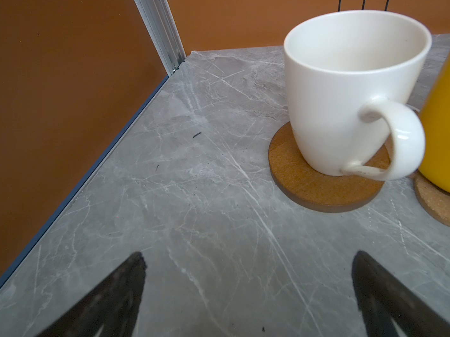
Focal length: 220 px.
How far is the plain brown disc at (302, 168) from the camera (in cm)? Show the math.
Physical span ≈ 9.5 cm
Edges: (269, 147), (361, 206)
Span in the image = √((361 - 269)² + (206 - 147)²) = 109 px
Distance from the camera = focal length × physical span / span in the image = 220 × 9.5 / 109 = 19.2 cm
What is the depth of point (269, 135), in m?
0.25
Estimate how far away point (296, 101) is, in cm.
14.3
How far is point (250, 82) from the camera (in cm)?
33.5
